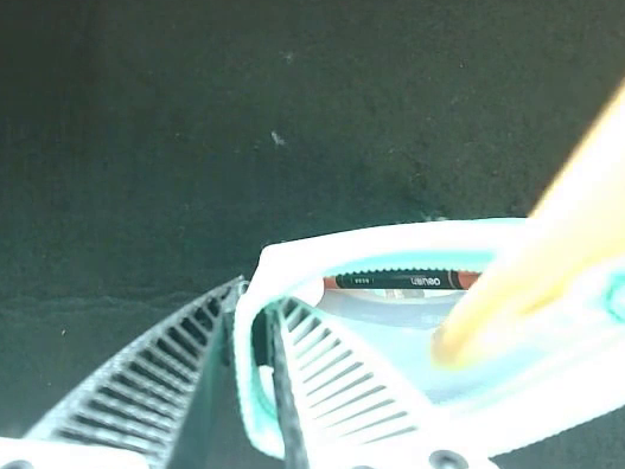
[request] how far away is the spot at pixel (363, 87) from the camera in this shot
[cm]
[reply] Roughly 25.3 centimetres.
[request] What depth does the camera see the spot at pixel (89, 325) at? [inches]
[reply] Its depth is about 10.3 inches.
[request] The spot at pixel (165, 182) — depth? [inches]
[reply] Somewhere near 10.1 inches.
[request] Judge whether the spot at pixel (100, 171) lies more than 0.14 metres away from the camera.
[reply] Yes.
